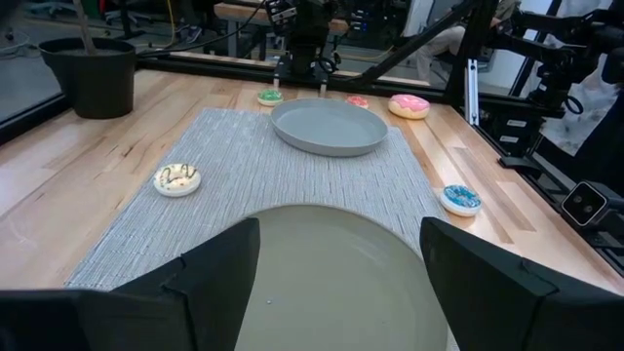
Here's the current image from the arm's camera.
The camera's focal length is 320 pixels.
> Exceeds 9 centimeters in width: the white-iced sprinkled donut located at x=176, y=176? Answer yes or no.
no
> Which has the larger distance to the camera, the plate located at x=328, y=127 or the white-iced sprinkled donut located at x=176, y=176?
the plate
